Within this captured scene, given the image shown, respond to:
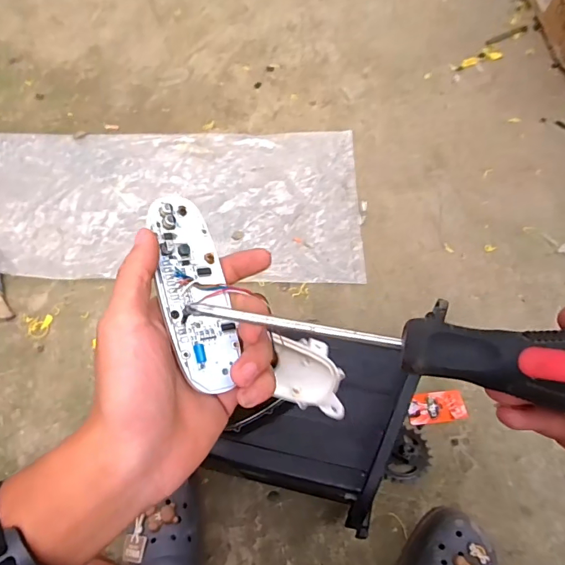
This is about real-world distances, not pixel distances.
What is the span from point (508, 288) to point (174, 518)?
0.684 metres

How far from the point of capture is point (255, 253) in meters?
0.259

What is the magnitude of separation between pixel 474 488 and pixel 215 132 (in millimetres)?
838

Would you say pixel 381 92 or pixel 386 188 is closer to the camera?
pixel 386 188

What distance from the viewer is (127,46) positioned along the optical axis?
1116 millimetres

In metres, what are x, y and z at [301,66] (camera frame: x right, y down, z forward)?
(0.032, -0.491, 1.121)

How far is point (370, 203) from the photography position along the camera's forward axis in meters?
0.938

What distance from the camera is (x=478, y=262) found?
87.9 centimetres

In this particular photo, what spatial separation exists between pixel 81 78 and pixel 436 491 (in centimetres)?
112.5

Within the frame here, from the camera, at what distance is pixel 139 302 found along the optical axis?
208 millimetres

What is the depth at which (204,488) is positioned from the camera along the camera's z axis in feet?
2.049

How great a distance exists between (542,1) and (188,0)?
2.799ft

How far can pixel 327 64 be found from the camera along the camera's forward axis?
1.126 meters

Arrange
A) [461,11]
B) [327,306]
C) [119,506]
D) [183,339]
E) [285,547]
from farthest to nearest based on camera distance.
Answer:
[461,11] > [327,306] > [285,547] > [183,339] > [119,506]

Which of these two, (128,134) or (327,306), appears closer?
(327,306)

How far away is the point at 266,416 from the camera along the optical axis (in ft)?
1.680

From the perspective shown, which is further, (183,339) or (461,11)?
(461,11)

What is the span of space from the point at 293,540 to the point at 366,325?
38.1 cm

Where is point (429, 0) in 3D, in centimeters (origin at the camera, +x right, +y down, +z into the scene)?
(35.5, -69.7, 129.2)

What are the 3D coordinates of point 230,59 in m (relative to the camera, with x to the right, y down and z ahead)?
(-0.134, -0.511, 1.108)

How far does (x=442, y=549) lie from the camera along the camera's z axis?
22.74 inches

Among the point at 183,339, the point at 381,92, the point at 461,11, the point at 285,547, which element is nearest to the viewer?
the point at 183,339

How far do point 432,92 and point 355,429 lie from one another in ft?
2.824
